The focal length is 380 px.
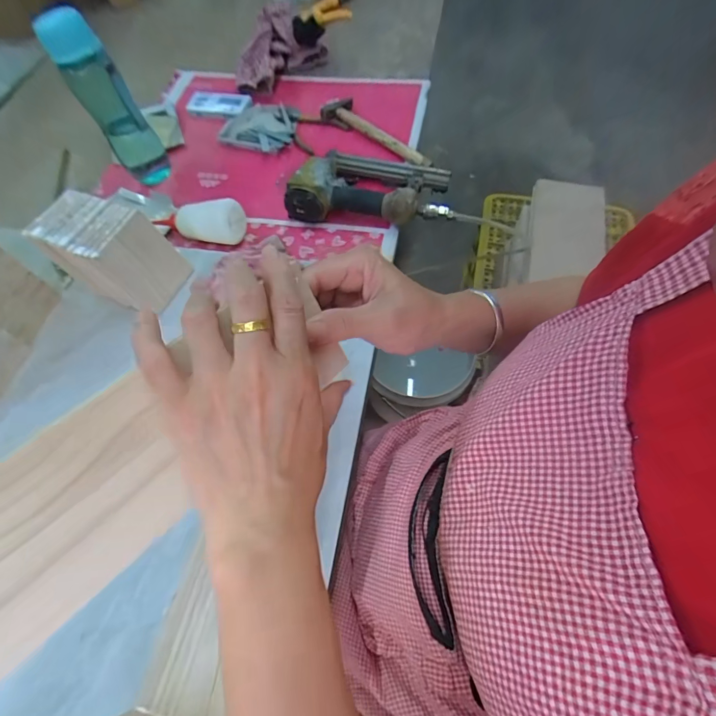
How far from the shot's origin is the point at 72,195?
1.666 feet

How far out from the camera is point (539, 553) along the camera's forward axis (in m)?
0.194

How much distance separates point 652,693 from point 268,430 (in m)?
0.186

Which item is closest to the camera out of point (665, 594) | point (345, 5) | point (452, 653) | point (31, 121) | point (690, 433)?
point (665, 594)

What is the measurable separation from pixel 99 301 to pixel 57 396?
15.1cm

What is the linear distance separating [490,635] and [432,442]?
0.251 meters

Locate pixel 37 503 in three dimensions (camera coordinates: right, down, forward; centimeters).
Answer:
(-15.4, 7.0, 18.5)

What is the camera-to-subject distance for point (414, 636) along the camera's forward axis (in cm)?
35.1

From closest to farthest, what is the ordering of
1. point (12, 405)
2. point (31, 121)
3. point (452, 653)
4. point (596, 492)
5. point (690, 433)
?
point (690, 433), point (596, 492), point (452, 653), point (12, 405), point (31, 121)

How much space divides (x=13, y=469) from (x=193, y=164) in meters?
0.681

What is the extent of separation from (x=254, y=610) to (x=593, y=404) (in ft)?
0.664

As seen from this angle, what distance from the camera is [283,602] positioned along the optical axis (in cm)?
18.2

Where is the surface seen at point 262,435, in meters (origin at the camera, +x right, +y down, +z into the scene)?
(-0.051, 0.041, 0.204)

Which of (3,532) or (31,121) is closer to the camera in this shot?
(3,532)

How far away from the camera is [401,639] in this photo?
364 mm

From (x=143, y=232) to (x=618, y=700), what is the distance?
0.598 m

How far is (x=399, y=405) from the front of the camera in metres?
0.818

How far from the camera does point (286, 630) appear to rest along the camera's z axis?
0.582 feet

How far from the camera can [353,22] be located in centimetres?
92.1

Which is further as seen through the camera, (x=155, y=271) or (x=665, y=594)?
(x=155, y=271)

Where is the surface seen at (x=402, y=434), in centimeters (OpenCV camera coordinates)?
(6.0, 10.4, 52.0)

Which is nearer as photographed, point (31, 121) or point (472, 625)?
point (472, 625)

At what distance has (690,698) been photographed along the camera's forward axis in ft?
0.421
